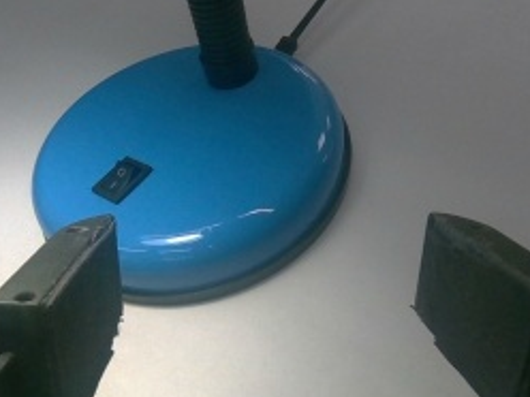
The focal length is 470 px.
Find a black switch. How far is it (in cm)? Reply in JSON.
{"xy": [129, 173], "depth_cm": 18.6}
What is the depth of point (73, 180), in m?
0.191
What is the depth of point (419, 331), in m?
0.152
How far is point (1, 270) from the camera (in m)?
0.204
